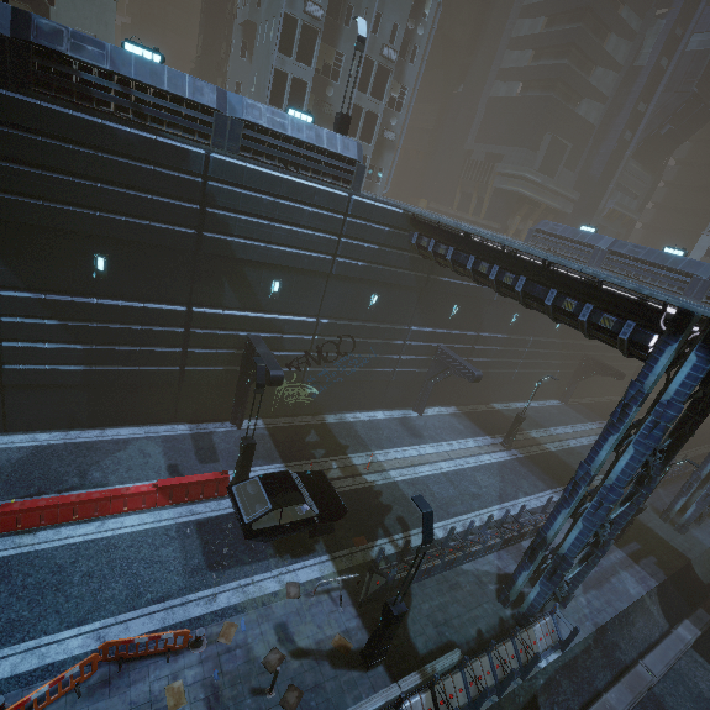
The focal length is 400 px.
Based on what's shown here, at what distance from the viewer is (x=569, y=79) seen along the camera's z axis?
38.2m

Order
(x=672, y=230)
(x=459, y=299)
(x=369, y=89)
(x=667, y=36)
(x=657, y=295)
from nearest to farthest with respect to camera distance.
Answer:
(x=657, y=295) < (x=459, y=299) < (x=369, y=89) < (x=667, y=36) < (x=672, y=230)

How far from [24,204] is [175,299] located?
5361 mm

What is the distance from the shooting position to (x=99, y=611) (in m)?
11.1

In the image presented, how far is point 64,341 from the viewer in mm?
15065

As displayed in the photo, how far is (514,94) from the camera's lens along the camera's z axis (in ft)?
138

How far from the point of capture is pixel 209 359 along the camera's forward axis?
711 inches

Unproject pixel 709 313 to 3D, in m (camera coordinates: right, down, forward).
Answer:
(8.53, -1.01, 9.27)

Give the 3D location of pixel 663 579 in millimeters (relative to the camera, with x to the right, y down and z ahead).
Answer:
(14712, 10695, 18335)

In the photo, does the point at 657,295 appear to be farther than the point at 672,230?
No

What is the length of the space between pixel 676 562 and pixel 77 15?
46.0 metres

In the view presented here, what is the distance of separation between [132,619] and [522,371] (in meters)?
28.6

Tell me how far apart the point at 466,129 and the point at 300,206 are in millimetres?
38448

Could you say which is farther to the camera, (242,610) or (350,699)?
(242,610)

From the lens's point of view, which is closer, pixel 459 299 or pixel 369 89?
pixel 459 299

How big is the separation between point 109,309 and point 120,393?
12.9 feet

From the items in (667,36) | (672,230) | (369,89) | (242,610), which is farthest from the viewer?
(672,230)

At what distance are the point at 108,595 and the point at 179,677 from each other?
3189 millimetres

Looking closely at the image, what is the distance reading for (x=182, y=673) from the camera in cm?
1031

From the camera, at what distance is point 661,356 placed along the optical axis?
10.6 m

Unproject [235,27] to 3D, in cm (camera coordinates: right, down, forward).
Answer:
(-979, -2690, 3292)

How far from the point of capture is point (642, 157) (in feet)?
144

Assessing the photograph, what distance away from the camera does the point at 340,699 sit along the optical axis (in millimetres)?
10680
